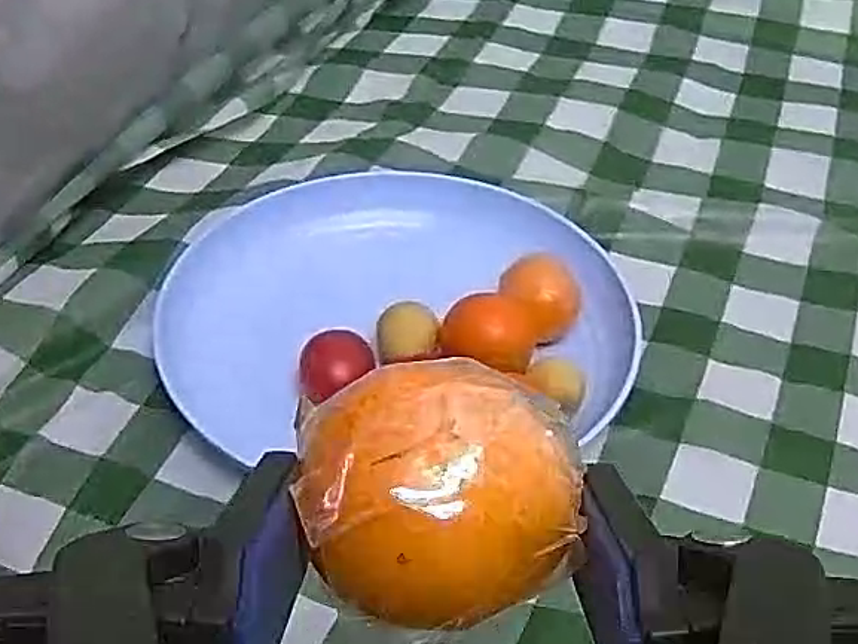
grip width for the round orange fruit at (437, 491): 0.032 m
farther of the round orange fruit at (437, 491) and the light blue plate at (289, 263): The light blue plate
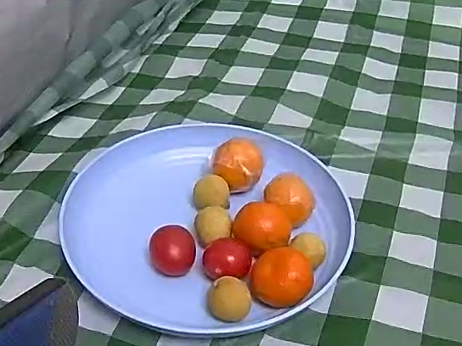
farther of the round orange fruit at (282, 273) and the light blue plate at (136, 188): The light blue plate
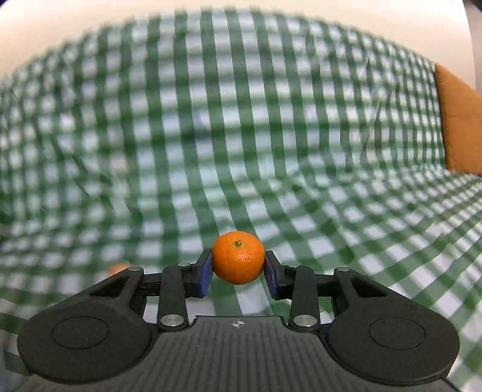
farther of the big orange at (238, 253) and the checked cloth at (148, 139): The checked cloth
